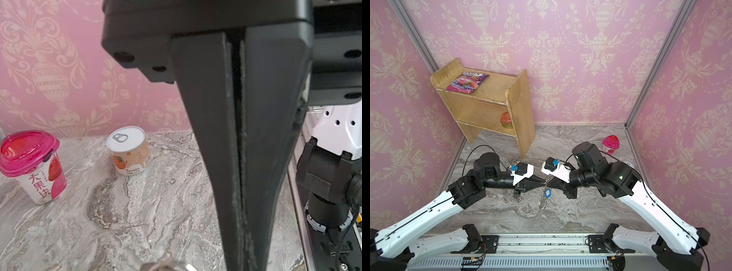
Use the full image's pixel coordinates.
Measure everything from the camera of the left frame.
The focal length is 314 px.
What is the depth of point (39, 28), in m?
0.66
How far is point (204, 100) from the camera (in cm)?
9.9
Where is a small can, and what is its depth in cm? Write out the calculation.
Position in the image: (129, 149)
Endpoints: (121, 127), (138, 172)
Size in pixels = sqrt((138 - 121)^2 + (172 - 127)^2) = 48 px
Actual size: about 9.2 cm
Depth = focal length * actual size / size in pixels = 314 * 9.2 / 48 = 60.2 cm
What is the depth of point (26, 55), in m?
0.69
